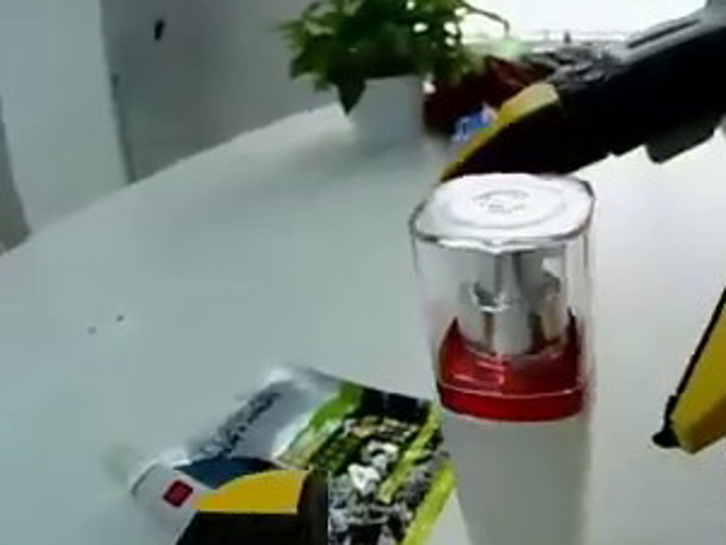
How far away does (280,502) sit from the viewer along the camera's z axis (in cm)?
9.7

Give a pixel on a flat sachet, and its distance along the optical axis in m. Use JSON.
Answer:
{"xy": [343, 444], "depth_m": 0.273}

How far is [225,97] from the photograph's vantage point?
8.991 ft

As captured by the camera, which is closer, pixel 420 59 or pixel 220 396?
pixel 220 396

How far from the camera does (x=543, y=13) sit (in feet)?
6.144

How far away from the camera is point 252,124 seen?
9.023 feet

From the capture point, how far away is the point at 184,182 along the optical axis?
0.960 metres

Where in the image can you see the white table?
(54, 360)

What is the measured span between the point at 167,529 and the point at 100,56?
279.6cm

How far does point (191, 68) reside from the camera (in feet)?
9.017

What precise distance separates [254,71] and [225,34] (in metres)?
0.290

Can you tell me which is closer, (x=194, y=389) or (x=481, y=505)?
(x=481, y=505)

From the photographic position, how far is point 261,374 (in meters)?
0.352

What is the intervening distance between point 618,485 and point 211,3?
9.769ft

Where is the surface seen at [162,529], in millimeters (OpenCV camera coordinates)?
(-120, 136, 242)

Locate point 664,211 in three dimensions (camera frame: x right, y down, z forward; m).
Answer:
(0.316, -0.066, 0.471)

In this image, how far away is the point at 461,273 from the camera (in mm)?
105

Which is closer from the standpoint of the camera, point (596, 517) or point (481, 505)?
point (481, 505)

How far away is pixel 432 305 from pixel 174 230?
25.23 inches

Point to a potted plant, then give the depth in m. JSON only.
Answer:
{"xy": [391, 47], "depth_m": 0.745}

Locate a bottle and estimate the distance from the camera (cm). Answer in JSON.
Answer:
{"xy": [510, 384], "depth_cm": 11.0}
